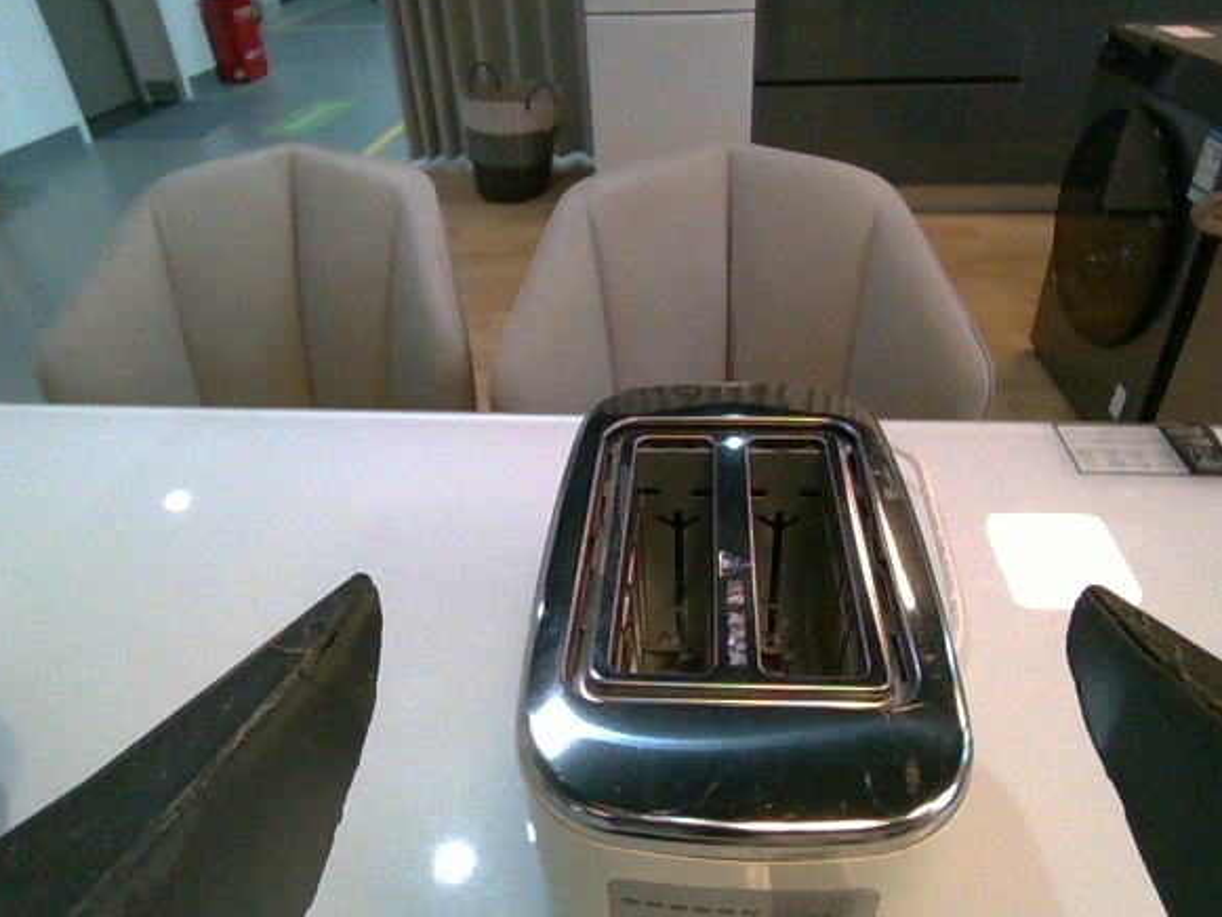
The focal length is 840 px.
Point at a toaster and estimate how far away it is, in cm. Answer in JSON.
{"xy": [739, 751], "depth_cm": 25.9}
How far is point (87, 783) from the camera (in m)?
0.067
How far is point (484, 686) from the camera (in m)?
0.525
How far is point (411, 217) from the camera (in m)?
0.906
